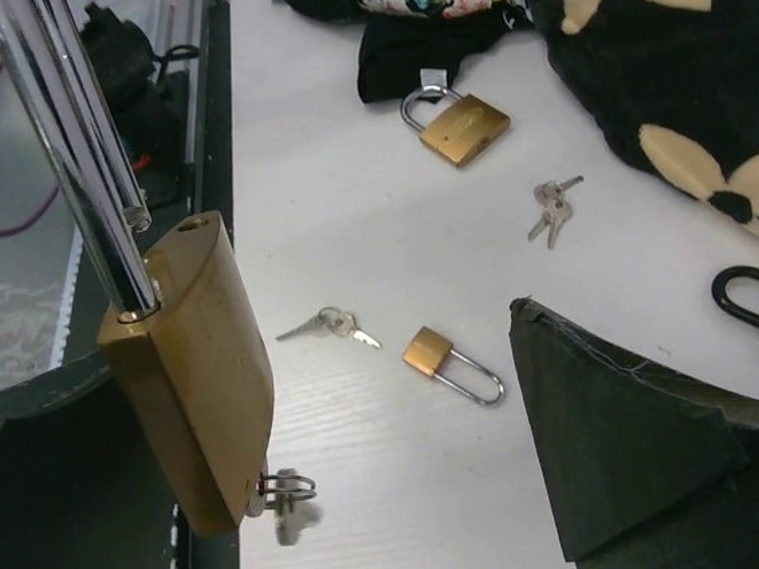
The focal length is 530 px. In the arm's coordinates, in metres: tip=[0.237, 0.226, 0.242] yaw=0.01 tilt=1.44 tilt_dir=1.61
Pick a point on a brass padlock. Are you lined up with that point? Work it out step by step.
Brass padlock: at (195, 369)
Going straight down, the gripper lands at: (435, 457)
Gap right in the image ≈ -0.020 m
Gap up in the image ≈ -0.032 m, after correcting for the viewing angle (in raw pixels, the point is above the landing spot)
Image right, in the arm's axes = (cos(yaw), sin(yaw)) = (cos(0.01), sin(0.01)) = (1.000, 0.010)
Image up, in the arm's axes = (-sin(yaw), cos(yaw)) = (-0.010, 1.000)
Move = gap right · image right + gap up · image up = -0.020 · (1.000, 0.010) + (-0.032) · (-0.010, 1.000) = (-0.020, -0.032) m
New position = tip + move = (0.237, 0.226) + (-0.020, -0.032) = (0.217, 0.194) m
Length of the move = √((-0.020)² + (-0.032)²) = 0.038 m
Lined up (within 0.02 m)? 0.038 ≥ 0.02, so no
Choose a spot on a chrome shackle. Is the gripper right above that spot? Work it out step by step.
Chrome shackle: at (66, 141)
Going straight down, the gripper lands at: (435, 457)
Gap right in the image ≈ -0.024 m
Gap up in the image ≈ -0.011 m, after correcting for the viewing angle (in raw pixels, the point is above the landing spot)
Image right, in the arm's axes = (cos(yaw), sin(yaw)) = (cos(0.01), sin(0.01)) = (1.000, 0.010)
Image up, in the arm's axes = (-sin(yaw), cos(yaw)) = (-0.010, 1.000)
Move = gap right · image right + gap up · image up = -0.024 · (1.000, 0.010) + (-0.011) · (-0.010, 1.000) = (-0.024, -0.011) m
New position = tip + move = (0.237, 0.226) + (-0.024, -0.011) = (0.213, 0.215) m
Length of the move = √((-0.024)² + (-0.011)²) = 0.026 m
Lined up (within 0.02 m)? 0.026 ≥ 0.02, so no
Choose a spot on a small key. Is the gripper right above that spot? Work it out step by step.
Small key: at (284, 486)
Going straight down, the gripper lands at: (435, 457)
Gap right in the image ≈ -0.103 m
Gap up in the image ≈ -0.015 m
Image right, in the arm's axes = (cos(yaw), sin(yaw)) = (cos(0.01), sin(0.01)) = (1.000, 0.010)
Image up, in the arm's axes = (-sin(yaw), cos(yaw)) = (-0.010, 1.000)
Move = gap right · image right + gap up · image up = -0.103 · (1.000, 0.010) + (-0.015) · (-0.010, 1.000) = (-0.103, -0.016) m
New position = tip + move = (0.237, 0.226) + (-0.103, -0.016) = (0.134, 0.210) m
Length of the move = √((-0.103)² + (-0.016)²) = 0.104 m
Lined up (within 0.02 m)? 0.104 ≥ 0.02, so no
